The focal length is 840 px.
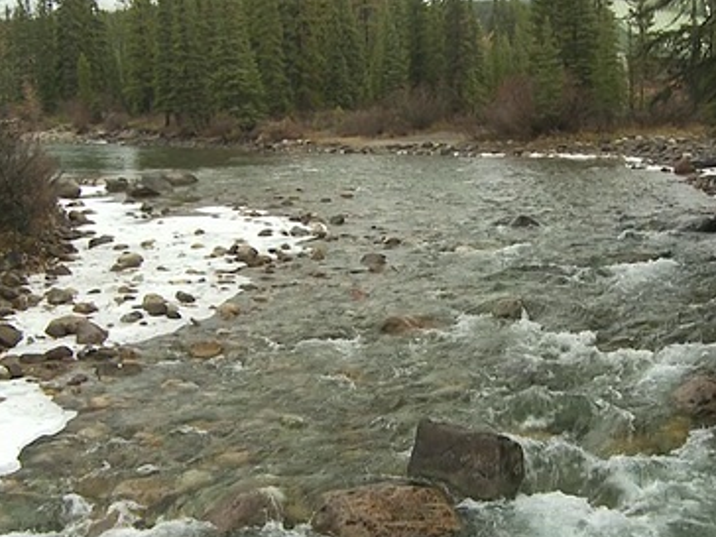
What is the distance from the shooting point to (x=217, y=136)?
66.8 meters

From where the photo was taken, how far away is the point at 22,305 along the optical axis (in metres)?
13.5

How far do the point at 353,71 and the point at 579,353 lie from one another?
70641 millimetres

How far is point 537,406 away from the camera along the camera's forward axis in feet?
30.7

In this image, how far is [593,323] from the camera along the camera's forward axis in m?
12.4

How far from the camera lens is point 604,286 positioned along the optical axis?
14551 millimetres

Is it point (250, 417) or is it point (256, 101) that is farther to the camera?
point (256, 101)

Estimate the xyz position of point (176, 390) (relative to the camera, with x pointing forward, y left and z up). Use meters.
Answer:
(10.34, 2.17, -1.46)

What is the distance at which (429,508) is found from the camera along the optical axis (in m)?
7.03

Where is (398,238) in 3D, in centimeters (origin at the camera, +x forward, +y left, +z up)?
(1977, -96, 70)

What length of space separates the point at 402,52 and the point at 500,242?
59.6m

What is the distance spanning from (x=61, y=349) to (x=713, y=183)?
2273 centimetres

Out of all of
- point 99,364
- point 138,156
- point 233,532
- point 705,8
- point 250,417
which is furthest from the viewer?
point 138,156

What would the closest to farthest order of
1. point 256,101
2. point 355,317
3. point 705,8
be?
point 355,317
point 705,8
point 256,101

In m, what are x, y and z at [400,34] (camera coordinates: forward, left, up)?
(78.05, -3.99, 21.94)

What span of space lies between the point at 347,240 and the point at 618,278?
22.7ft

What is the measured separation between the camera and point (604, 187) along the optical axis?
28.2 meters

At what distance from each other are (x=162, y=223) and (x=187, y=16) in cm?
5984

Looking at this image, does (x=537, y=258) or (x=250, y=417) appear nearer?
(x=250, y=417)

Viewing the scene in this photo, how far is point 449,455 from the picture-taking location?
7768 mm

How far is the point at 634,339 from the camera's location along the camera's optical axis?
1158cm

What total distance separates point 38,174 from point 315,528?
1314 cm

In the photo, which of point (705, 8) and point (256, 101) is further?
point (256, 101)
